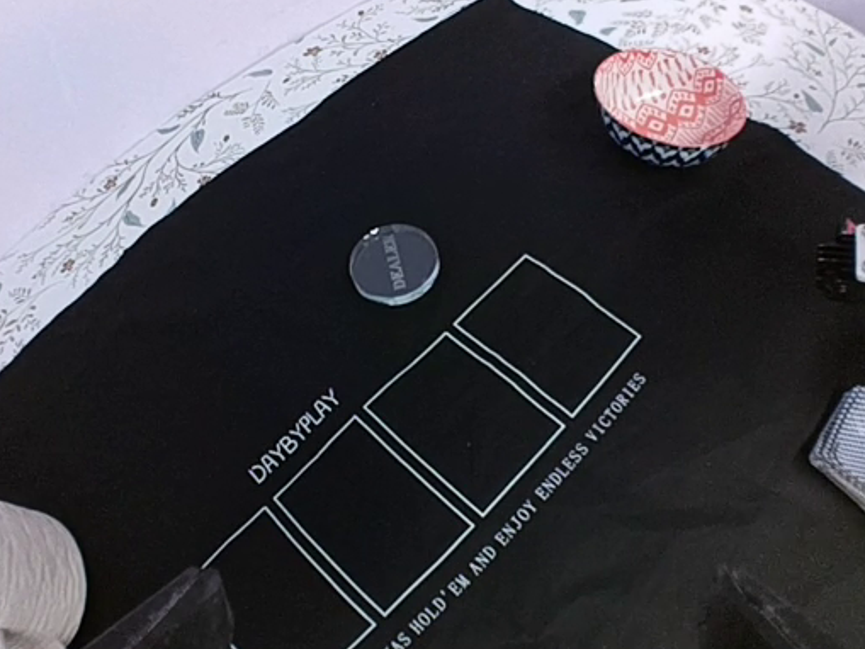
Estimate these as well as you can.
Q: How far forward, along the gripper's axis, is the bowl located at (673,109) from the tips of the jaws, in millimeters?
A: Around 401 mm forward.
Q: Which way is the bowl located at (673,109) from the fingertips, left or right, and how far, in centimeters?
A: It's 17.2 cm right.
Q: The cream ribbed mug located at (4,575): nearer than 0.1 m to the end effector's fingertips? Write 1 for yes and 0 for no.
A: 0
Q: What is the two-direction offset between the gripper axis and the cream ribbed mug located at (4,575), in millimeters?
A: Go 244 mm left and 133 mm down.
